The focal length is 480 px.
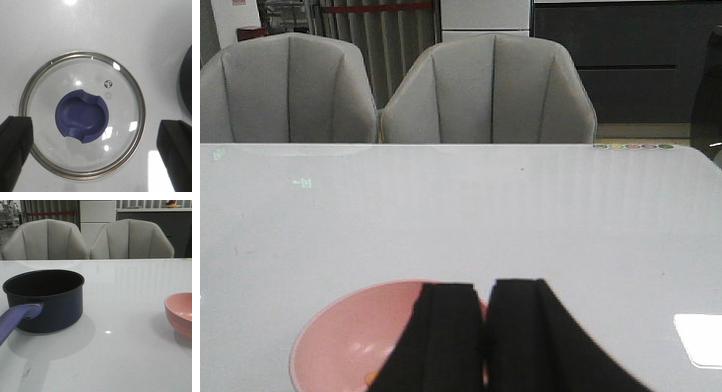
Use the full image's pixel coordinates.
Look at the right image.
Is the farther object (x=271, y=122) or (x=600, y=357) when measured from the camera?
(x=271, y=122)

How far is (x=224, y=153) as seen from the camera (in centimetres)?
87.8

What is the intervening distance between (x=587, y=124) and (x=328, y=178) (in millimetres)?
549

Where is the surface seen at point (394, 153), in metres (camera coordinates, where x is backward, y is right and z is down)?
(-0.859, -0.117, -0.076)

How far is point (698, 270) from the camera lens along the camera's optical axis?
1.602 feet

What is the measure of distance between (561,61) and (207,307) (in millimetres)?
877

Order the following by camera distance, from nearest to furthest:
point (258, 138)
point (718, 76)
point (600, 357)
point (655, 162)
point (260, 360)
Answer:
point (600, 357), point (260, 360), point (655, 162), point (258, 138), point (718, 76)

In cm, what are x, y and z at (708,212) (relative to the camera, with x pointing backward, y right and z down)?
(-60.3, 30.9, 2.1)

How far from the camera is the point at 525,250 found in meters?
0.533

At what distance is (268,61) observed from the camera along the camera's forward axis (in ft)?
3.902

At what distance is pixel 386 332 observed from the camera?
0.382m

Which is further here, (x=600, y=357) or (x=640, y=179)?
(x=640, y=179)

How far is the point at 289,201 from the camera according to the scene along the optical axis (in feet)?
2.215

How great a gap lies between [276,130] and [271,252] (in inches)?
29.17

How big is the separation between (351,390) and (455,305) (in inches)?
10.94

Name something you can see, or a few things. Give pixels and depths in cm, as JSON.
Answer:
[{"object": "bowl", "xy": [347, 355], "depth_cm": 35.6}]

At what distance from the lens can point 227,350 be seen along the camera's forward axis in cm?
40.3

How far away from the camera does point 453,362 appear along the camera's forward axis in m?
0.082
